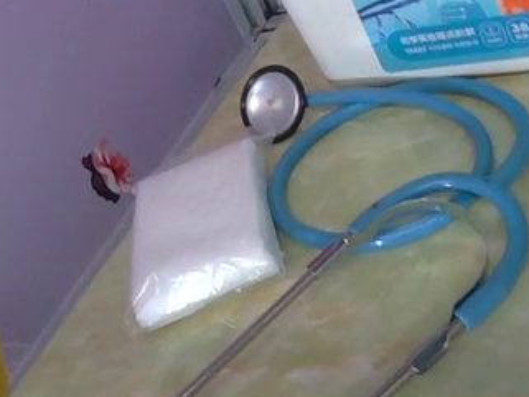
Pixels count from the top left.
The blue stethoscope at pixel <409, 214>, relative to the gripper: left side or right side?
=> right
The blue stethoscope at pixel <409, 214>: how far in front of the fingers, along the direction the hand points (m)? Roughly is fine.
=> 0.15
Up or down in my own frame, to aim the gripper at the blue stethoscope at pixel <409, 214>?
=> down
